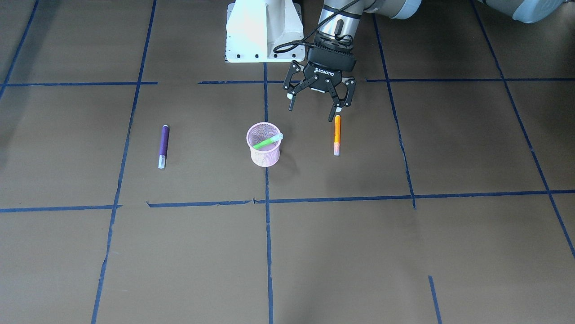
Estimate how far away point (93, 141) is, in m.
0.883
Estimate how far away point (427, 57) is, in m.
1.066
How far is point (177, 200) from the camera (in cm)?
82.5
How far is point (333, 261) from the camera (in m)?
0.780
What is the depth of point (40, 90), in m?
0.940
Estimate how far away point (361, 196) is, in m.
0.851
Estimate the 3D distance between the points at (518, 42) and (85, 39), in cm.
150.7
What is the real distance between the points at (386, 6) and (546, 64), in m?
0.873
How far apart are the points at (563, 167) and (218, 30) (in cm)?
116.9
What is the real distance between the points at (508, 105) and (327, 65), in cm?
75.1
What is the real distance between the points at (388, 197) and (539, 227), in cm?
41.5
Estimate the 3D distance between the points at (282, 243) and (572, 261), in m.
0.754
